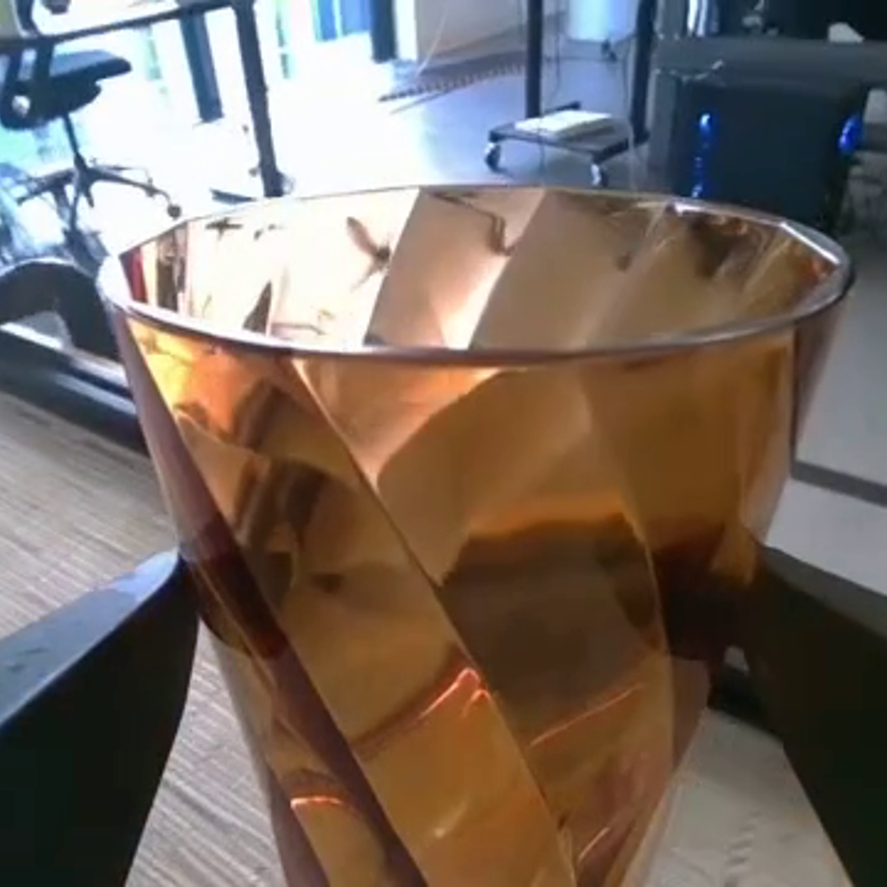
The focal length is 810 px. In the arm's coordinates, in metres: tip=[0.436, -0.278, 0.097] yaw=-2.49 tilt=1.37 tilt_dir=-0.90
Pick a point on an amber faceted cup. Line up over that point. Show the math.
Amber faceted cup: pixel (479, 533)
Going straight down, the gripper lands: below the picture
Gap right in the picture ≈ 0.000 m
Gap up in the picture ≈ -0.023 m, after correcting for the viewing angle (in raw pixels, the point is above the landing spot)
Picture right, in the arm's axes = (cos(yaw), sin(yaw)) = (cos(-2.49), sin(-2.49)) = (-0.795, -0.606)
Picture up, in the arm's axes = (-sin(yaw), cos(yaw)) = (0.606, -0.795)
Move = gap right · picture right + gap up · picture up = 0.000 · (-0.795, -0.606) + (-0.023) · (0.606, -0.795) = (-0.014, 0.018) m
Target = tip + move = (0.436, -0.278) + (-0.014, 0.018) = (0.422, -0.260) m
Distance to move = √((-0.014)² + 0.018²) = 0.023 m
Already lined up (within 0.02 m)? 0.023 ≥ 0.02, so no
